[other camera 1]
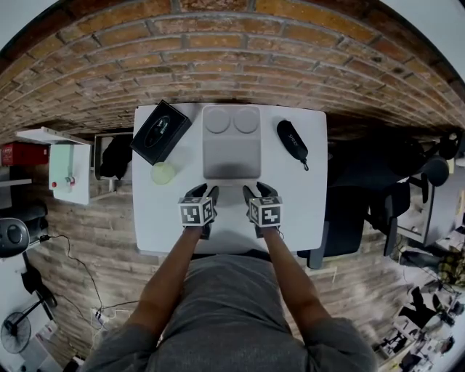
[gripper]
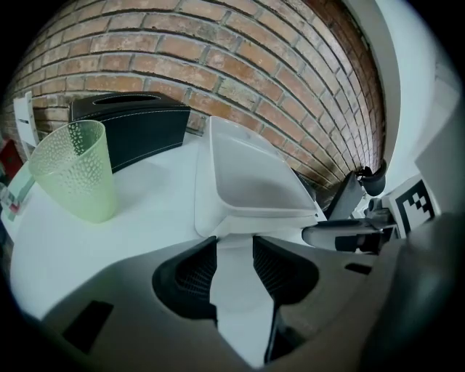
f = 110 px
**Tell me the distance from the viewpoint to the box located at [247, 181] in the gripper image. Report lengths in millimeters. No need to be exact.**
125 millimetres

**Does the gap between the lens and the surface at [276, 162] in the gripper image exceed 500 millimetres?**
No

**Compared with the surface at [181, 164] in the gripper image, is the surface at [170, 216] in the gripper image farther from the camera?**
No

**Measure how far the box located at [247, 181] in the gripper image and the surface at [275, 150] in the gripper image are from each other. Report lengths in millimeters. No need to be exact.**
204 millimetres

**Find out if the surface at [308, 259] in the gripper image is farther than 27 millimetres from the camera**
Yes

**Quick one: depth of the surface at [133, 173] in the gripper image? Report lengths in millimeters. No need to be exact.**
139 millimetres

